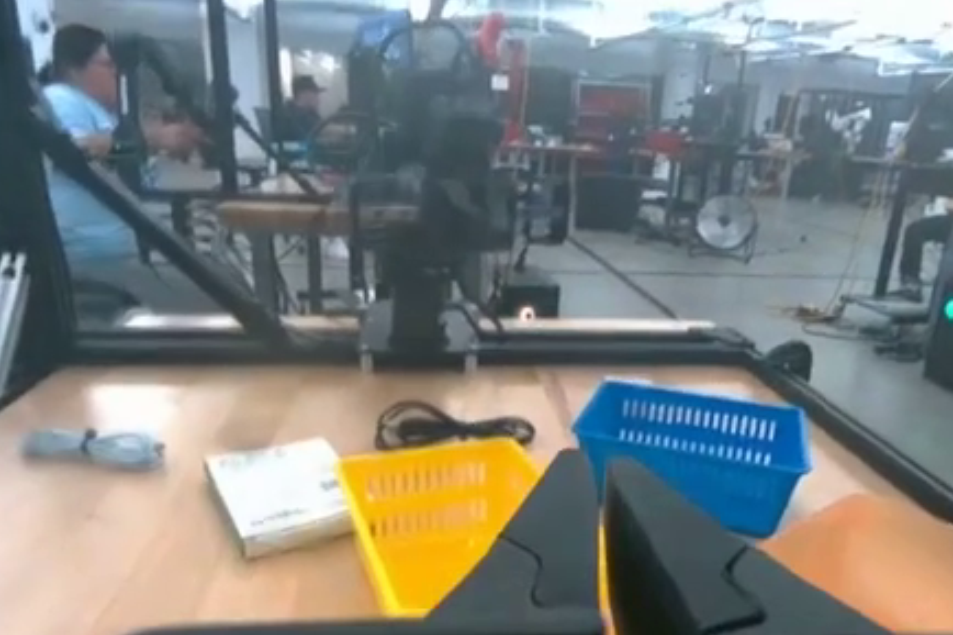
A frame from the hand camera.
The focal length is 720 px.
Input: What about the blue basket seen at (727,480), within 0.6 m of the jaw tips?
Output: Yes.
